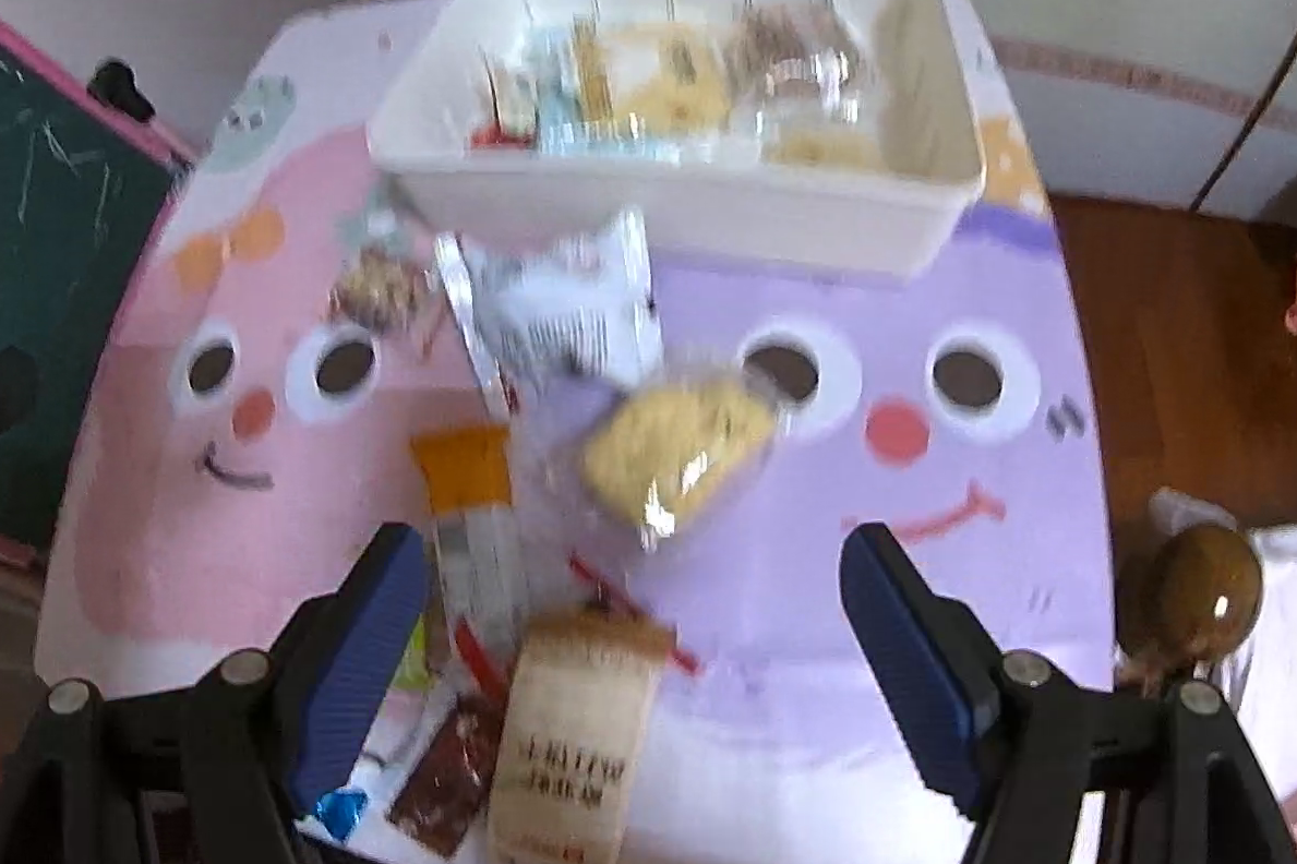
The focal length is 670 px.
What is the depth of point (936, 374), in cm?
32.3
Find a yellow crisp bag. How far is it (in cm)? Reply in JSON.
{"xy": [680, 459], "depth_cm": 28.8}
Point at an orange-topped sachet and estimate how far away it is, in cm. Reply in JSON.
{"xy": [467, 475], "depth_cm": 31.1}
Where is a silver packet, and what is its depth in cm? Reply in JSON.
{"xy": [561, 298], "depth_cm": 30.1}
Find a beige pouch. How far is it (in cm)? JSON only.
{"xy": [569, 746], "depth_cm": 23.9}
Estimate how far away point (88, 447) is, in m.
0.370
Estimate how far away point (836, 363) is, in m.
0.334
